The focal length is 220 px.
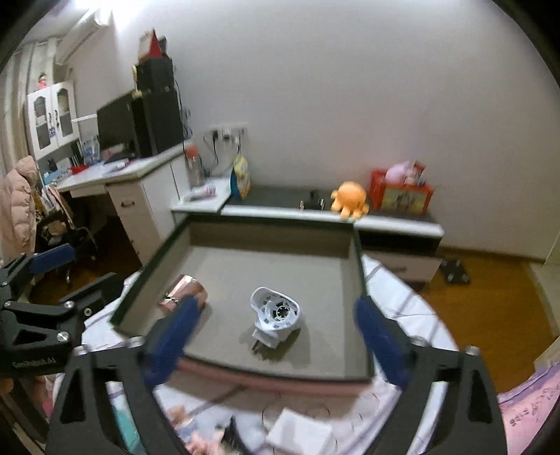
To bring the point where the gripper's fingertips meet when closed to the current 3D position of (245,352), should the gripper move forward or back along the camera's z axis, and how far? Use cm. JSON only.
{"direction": "forward", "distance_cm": 8.0}

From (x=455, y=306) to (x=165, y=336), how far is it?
56.16 inches

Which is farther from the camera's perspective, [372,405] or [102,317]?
[102,317]

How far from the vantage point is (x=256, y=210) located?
3.417ft

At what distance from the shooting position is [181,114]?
107.2 centimetres

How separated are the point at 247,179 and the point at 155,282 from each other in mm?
1027

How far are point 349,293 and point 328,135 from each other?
3.329 feet

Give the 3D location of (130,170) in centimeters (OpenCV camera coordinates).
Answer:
(-67.2, -32.2, 80.0)

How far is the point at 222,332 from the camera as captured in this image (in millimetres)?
230

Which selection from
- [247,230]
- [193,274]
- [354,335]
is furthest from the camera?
[247,230]

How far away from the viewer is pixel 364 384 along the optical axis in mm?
135

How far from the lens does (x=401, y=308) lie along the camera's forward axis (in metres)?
0.236

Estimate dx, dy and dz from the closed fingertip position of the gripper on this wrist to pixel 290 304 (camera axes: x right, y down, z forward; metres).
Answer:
(0.014, 0.027, 0.078)

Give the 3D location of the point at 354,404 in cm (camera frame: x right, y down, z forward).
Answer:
(7.7, 16.0, 15.4)

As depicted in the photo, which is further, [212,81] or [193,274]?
[212,81]

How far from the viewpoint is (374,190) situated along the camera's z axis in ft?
3.383

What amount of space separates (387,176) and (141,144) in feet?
4.274

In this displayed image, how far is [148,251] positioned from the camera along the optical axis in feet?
3.641

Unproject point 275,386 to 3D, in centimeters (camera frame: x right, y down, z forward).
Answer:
(0.1, 12.9, 15.8)

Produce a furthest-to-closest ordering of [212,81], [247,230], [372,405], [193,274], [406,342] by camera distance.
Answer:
[212,81] → [247,230] → [193,274] → [372,405] → [406,342]

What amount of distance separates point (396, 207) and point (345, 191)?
12.10 inches

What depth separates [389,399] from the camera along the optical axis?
15.0 centimetres

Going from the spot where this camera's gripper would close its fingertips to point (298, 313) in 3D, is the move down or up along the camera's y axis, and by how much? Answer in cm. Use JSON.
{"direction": "down", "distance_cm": 3.4}

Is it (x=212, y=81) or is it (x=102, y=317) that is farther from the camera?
(x=212, y=81)

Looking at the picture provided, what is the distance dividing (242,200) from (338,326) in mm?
987

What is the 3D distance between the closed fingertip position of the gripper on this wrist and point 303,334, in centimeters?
12.1

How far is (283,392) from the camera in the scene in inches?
6.55
